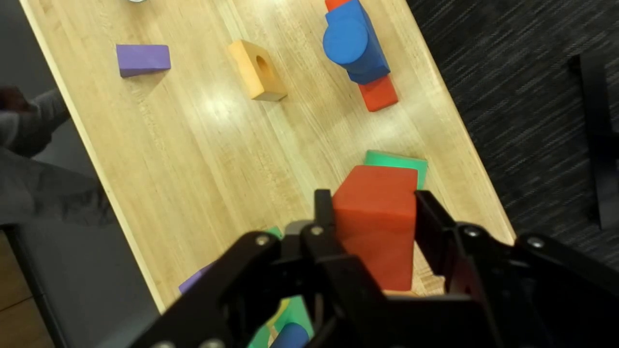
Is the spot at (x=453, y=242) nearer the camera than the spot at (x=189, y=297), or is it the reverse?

the spot at (x=189, y=297)

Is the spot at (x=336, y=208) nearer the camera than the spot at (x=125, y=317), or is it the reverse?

the spot at (x=336, y=208)

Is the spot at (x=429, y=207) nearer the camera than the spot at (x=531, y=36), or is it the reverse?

the spot at (x=429, y=207)

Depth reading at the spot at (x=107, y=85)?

roughly 62.4 centimetres

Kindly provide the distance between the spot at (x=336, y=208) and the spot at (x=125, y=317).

roughly 279.5 centimetres

